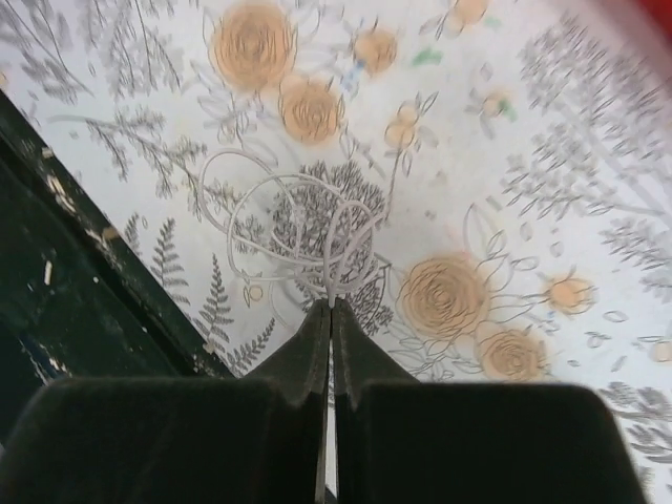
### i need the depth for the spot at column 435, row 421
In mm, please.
32 mm

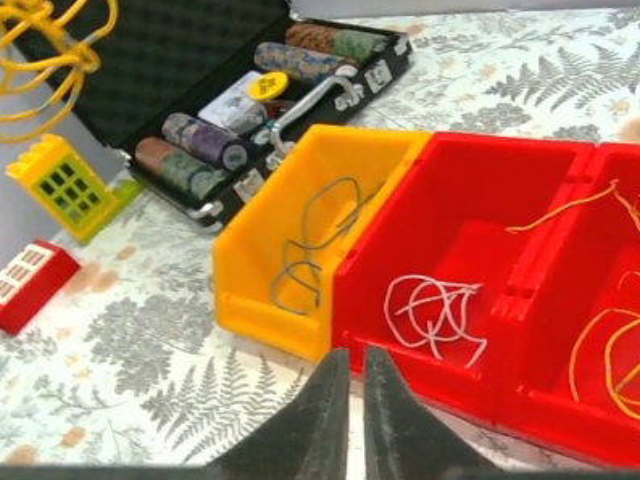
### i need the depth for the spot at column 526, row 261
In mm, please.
343 mm

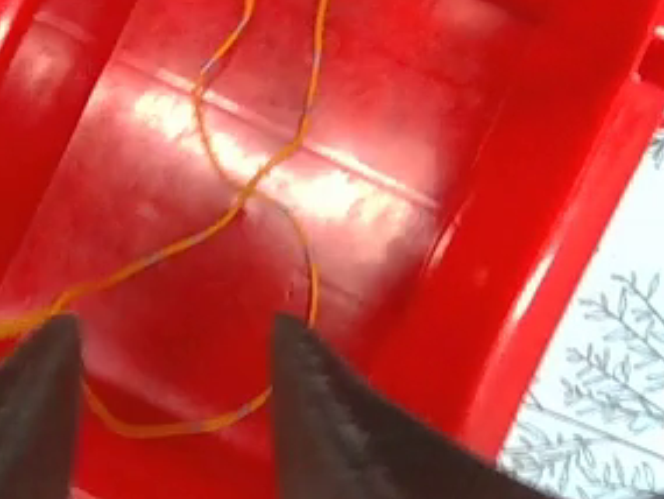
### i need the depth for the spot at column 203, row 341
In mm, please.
237 mm

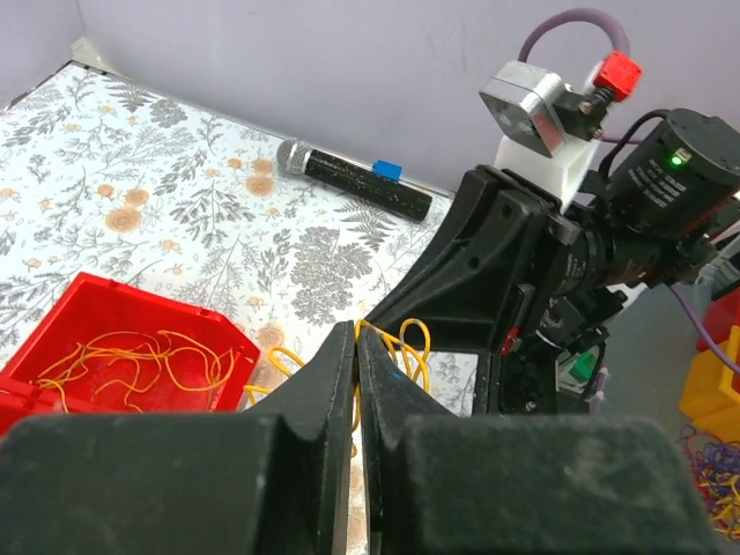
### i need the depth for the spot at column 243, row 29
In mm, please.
638 mm

